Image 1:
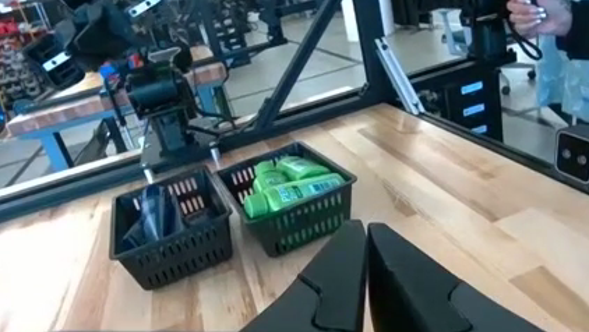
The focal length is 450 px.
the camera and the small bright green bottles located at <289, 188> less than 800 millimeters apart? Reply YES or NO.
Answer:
YES.
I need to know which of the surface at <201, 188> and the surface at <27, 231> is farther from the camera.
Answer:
It's the surface at <27, 231>.
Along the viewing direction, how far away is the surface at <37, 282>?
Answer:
Around 506 millimeters.
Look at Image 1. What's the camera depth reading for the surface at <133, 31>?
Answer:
The camera is 557 millimeters from the surface at <133, 31>.
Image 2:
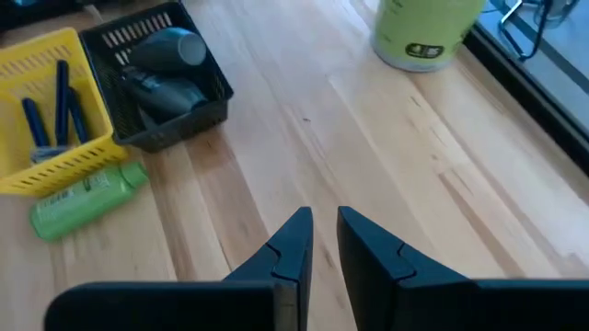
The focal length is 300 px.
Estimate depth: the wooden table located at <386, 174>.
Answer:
Somewhere near 303 millimeters.
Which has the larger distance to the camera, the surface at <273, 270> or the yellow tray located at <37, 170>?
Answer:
It's the yellow tray located at <37, 170>.
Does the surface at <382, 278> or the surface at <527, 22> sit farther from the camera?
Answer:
The surface at <527, 22> lies farther out.
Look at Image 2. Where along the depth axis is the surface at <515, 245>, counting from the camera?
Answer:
275 millimeters from the camera.
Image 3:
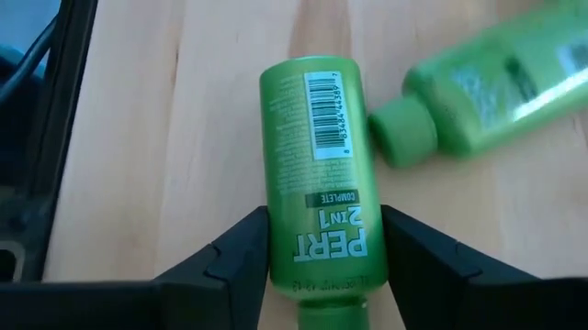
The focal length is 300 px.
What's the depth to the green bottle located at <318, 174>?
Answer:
87 millimeters or so.
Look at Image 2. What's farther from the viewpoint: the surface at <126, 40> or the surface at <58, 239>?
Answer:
The surface at <126, 40>.
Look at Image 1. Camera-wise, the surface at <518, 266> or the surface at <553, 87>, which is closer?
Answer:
That would be the surface at <518, 266>.
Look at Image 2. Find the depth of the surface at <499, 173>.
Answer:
Close to 305 millimeters.
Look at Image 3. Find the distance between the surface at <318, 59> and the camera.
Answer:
95 millimeters from the camera.
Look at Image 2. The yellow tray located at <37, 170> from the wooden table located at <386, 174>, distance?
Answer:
It comes to 314 millimeters.
